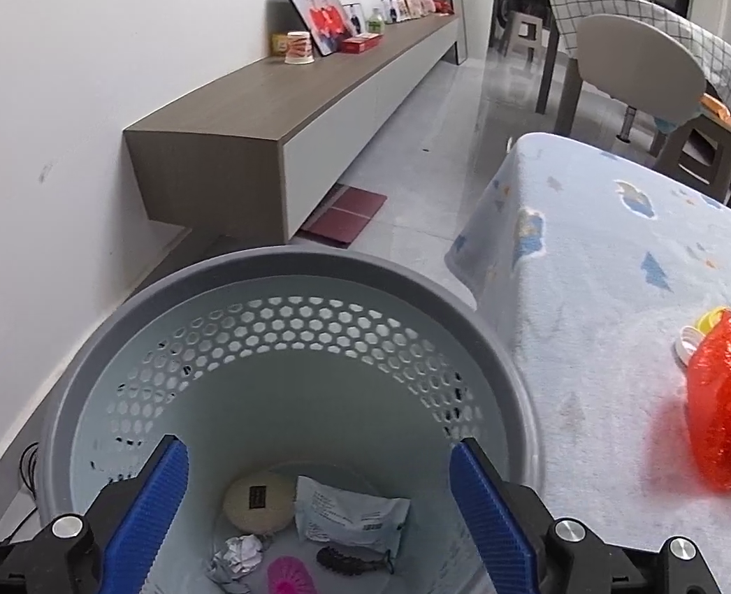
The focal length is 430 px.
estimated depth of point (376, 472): 0.379 meters.
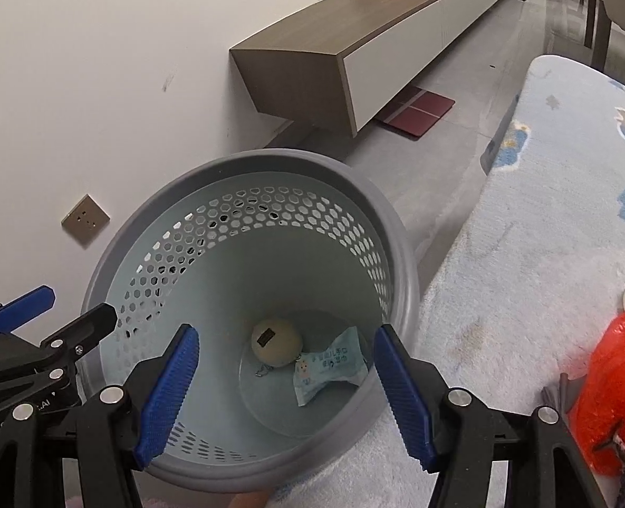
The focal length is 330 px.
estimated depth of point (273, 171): 0.274 meters.
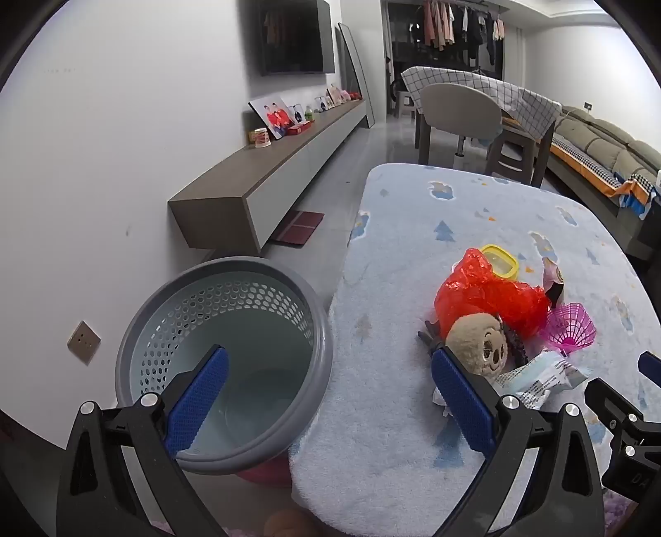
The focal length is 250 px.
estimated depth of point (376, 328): 0.255 meters.
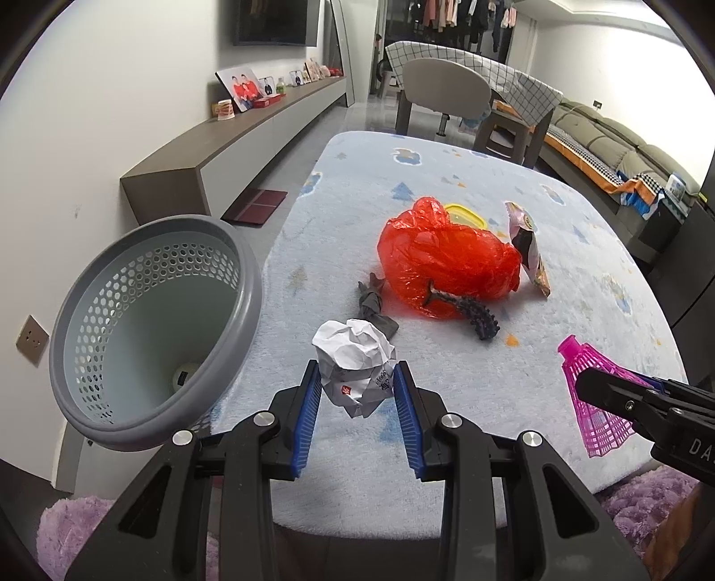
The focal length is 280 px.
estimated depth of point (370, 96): 3.065 meters.
